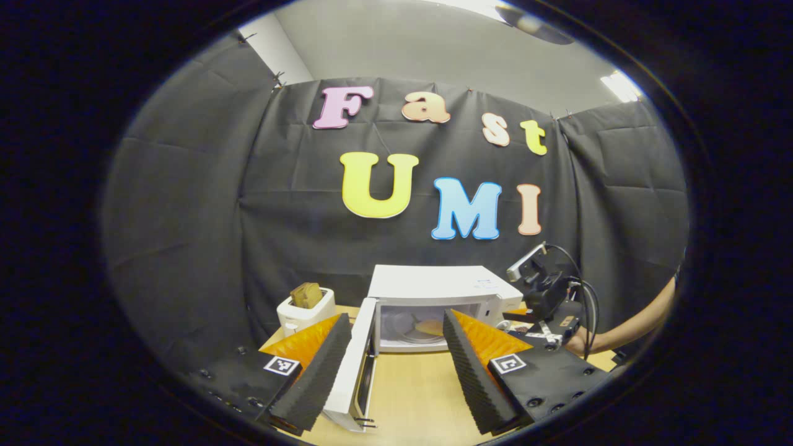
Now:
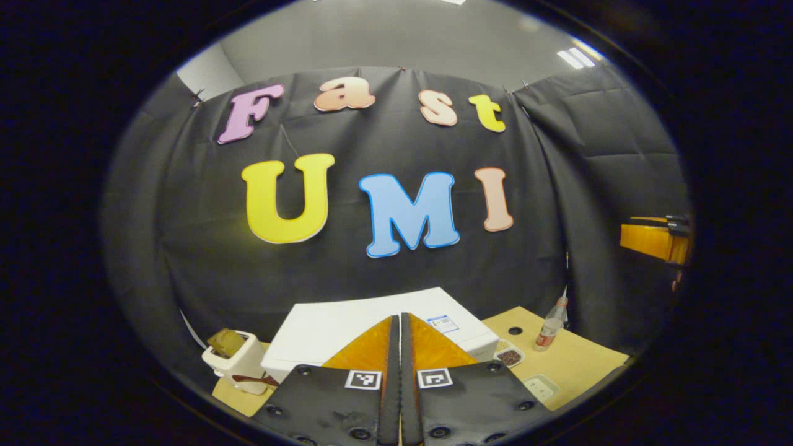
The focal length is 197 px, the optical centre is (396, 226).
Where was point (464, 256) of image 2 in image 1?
[500, 250]
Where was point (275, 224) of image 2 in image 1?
[366, 202]
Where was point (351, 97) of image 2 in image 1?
[431, 112]
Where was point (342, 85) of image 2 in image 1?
[423, 99]
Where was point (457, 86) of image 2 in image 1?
[512, 110]
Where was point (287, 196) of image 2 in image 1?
[377, 182]
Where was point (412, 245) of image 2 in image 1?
[464, 234]
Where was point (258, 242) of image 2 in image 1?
[343, 214]
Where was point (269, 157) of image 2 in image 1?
[364, 149]
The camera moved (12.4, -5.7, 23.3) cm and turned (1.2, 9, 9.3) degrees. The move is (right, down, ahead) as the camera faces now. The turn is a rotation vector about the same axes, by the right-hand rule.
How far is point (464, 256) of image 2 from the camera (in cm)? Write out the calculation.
Match in image 1: (500, 250)
Lens distortion: too large to triangulate
Depth ≈ 73.0 cm
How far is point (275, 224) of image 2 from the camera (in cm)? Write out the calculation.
Match in image 1: (366, 202)
Lens distortion: too large to triangulate
Depth ≈ 55.3 cm
